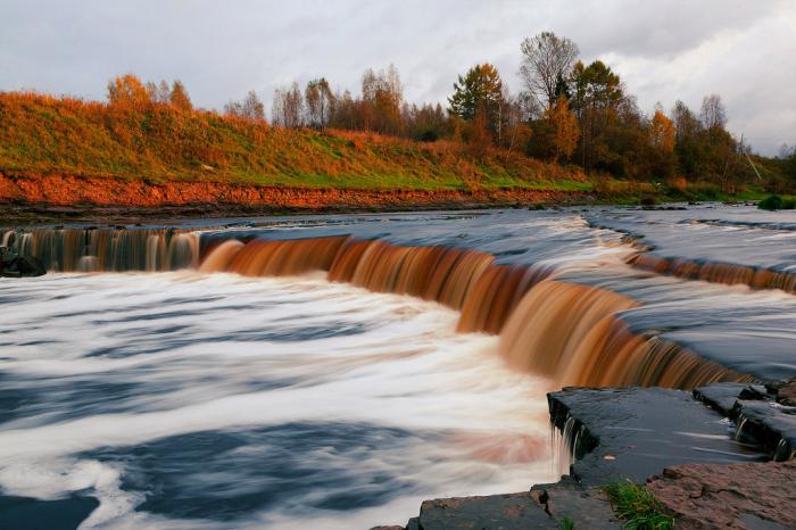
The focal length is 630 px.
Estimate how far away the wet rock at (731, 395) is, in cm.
331.6
